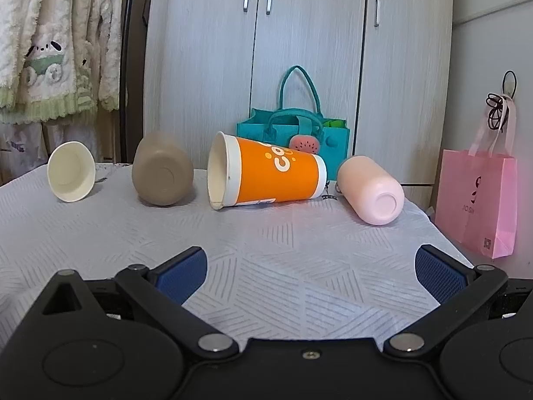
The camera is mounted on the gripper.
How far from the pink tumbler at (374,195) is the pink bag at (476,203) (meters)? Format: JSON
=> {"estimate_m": 0.598}
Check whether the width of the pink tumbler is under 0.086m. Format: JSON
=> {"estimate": true}
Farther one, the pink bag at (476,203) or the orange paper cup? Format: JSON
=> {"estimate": "pink bag"}
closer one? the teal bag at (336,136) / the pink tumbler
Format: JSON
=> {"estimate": "pink tumbler"}
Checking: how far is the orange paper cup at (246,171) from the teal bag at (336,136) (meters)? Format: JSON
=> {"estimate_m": 0.521}
